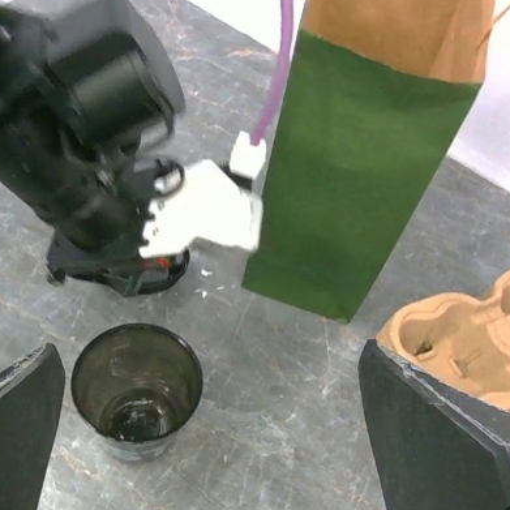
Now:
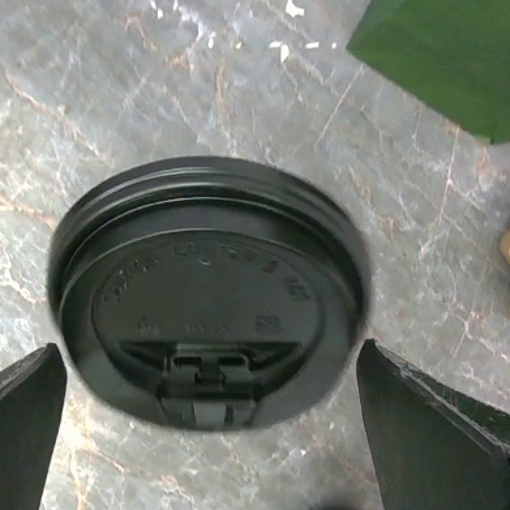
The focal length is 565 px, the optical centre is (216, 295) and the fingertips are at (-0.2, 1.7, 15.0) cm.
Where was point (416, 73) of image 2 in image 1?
[284, 287]
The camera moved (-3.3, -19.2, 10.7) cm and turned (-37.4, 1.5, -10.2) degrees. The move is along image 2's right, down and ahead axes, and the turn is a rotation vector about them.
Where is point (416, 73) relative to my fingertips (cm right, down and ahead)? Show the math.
Match in image 1: (284, 287)
Lens distortion: small
With the camera's turn undone = (284, 287) rotated by (37.4, -1.5, 10.2) degrees = (324, -130)
Parallax in y = -130 − 73 = -203 px
Pixels from centre = -130 − 295 = -425 px
Depth = (focal length × move down − pixels from centre × move ahead) / parallax = (565 × (-19.2) − (-425) × 10.7) / (-203) = (-10848 − (-4547.5)) / (-203) = -6300.5 / (-203) = 31.0 cm
Right of the camera = (x − centre x) × depth / focal length = (416 − 216) × 31.0 / 565 = 11.0 cm
Down from the camera = (y − centre y) × depth / focal length = (73 − 295) × 31.0 / 565 = -12.2 cm
Offset = (right, down, depth) − fingertips = (11.0, -12.2, 31.0) − (-0.2, 1.7, 15.0) = (11.2, -13.9, 16.0) cm
Between the fingers? no
